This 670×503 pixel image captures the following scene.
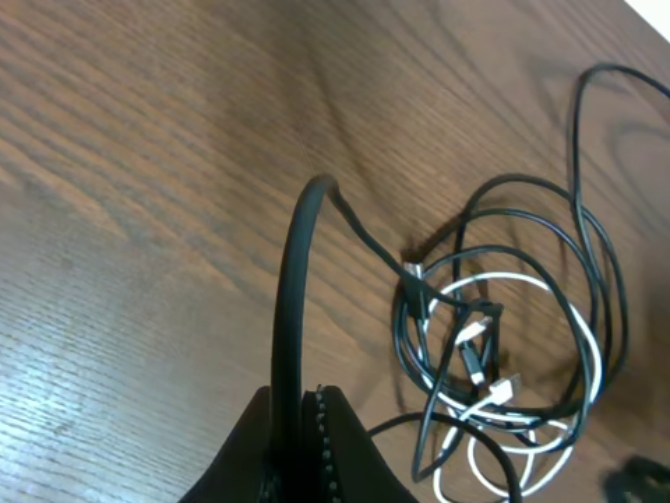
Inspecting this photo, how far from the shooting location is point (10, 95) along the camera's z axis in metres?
0.226

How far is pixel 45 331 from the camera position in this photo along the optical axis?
0.235 meters

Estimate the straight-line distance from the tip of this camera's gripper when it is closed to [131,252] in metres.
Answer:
0.192

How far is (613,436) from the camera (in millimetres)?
399

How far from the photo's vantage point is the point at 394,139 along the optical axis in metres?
0.313

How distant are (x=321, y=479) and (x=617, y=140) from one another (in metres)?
0.420

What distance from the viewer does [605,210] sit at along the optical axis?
0.389 metres

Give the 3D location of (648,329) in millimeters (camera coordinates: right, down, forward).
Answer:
(270, 67, 412)

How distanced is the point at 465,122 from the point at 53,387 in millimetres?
316

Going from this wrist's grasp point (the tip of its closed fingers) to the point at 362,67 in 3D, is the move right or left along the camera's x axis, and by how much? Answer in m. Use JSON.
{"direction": "right", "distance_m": 0.026}

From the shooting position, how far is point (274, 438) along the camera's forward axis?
0.076 meters

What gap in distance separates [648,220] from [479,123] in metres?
0.189

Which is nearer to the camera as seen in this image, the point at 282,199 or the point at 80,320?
the point at 80,320

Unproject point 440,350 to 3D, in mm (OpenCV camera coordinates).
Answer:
(75, 70, 331)

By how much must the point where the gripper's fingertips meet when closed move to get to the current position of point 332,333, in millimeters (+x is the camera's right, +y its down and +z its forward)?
(7, 20, 204)

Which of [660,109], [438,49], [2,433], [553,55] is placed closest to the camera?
[2,433]

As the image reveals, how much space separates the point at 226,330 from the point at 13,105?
17.0 centimetres

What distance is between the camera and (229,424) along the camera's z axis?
0.275m

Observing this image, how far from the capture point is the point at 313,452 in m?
0.077

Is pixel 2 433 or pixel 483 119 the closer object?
pixel 2 433

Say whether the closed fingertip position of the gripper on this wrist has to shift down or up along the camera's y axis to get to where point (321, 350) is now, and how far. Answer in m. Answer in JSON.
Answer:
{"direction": "down", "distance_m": 0.030}

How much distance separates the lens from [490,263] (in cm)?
34.6

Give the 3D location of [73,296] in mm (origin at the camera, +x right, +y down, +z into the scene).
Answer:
(-145, 25, 240)

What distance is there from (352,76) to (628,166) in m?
0.258

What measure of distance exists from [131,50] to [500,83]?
0.257 meters

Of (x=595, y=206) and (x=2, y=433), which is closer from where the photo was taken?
(x=2, y=433)

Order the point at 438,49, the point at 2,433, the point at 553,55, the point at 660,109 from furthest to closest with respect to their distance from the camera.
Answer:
the point at 660,109 → the point at 553,55 → the point at 438,49 → the point at 2,433
